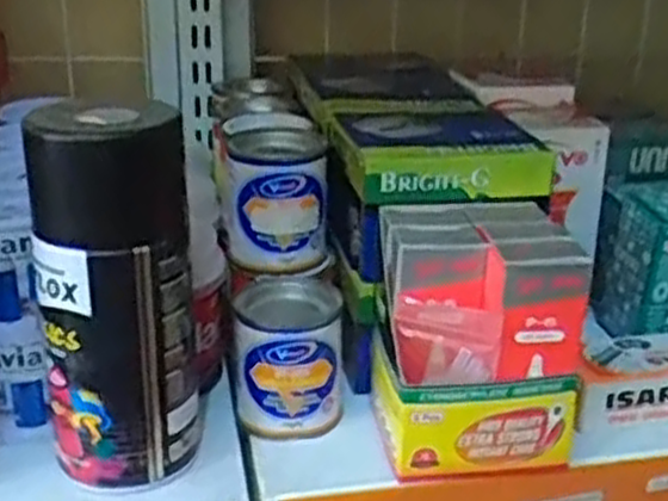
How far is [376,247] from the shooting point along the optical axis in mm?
431

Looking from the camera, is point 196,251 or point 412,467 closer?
point 412,467

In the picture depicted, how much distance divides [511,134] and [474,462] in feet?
0.591

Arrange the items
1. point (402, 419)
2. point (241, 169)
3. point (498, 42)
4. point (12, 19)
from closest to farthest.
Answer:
point (402, 419)
point (241, 169)
point (12, 19)
point (498, 42)

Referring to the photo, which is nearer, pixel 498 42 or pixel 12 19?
pixel 12 19

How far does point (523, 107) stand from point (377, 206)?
195 millimetres

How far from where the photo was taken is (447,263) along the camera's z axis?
393 mm

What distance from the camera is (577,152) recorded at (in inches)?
20.85

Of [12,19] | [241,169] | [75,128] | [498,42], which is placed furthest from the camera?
[498,42]

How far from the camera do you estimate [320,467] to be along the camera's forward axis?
41.9 cm

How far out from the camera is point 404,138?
1.492 ft

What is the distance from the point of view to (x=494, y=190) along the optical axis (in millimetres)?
447

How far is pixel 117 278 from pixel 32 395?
10.0 cm

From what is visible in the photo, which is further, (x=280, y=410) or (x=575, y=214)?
(x=575, y=214)

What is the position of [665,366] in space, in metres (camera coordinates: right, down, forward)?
(0.170, 0.060, 0.462)

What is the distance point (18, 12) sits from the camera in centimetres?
63.6

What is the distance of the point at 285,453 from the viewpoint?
1.409 ft

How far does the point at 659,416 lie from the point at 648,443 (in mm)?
15

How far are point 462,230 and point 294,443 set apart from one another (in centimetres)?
13.0

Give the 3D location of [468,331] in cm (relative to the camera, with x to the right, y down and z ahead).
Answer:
(5.8, 3.5, 39.1)

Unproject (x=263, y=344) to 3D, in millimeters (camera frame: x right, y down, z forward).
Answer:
(-33, 44, 424)

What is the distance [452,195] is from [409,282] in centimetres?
6.7

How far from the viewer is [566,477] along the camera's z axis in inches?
16.63
